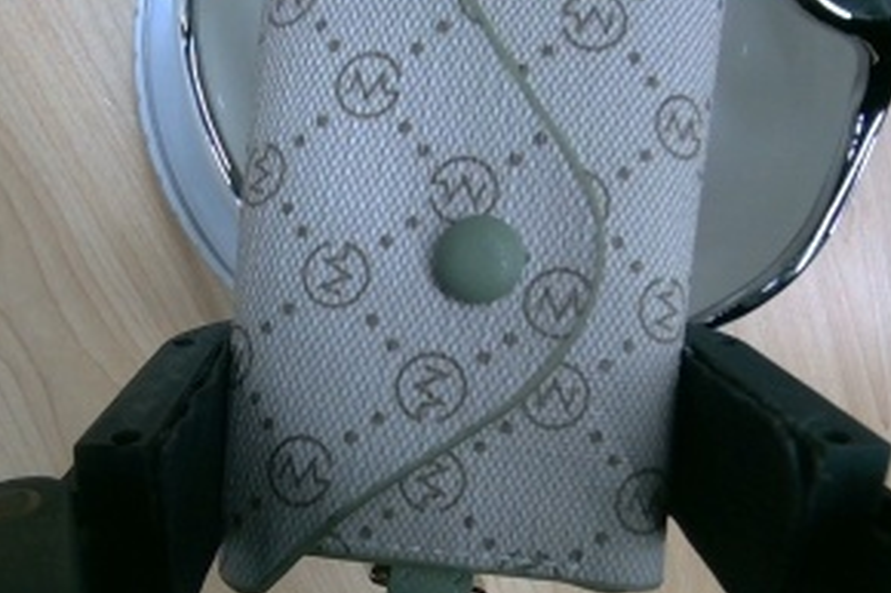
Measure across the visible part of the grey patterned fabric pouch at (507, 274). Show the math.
Real size: about 5.4 cm
Opposite edges: (241, 256), (682, 287)
Size in the image = sqrt((682 - 241)^2 + (287 - 256)^2) = 442 px
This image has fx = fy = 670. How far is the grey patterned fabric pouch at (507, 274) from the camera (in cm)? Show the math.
Depth = focal length * real size / size in the image = 670 * 5.4 / 442 = 8.2 cm
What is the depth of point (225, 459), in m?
0.09
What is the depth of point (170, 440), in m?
0.07
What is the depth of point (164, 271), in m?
0.18
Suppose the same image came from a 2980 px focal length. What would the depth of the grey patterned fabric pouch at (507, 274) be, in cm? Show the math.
Depth = focal length * real size / size in the image = 2980 * 5.4 / 442 = 36.4 cm
